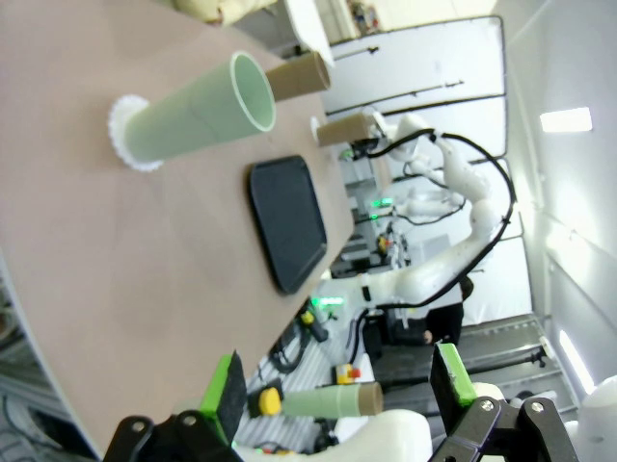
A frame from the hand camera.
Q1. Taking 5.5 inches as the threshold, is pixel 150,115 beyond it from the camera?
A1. yes

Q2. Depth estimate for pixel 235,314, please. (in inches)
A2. 20 inches

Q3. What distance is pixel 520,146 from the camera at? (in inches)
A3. 155 inches

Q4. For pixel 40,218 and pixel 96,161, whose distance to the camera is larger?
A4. pixel 96,161

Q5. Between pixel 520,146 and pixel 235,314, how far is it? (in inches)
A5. 184 inches

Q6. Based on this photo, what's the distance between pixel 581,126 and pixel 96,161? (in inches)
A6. 130 inches

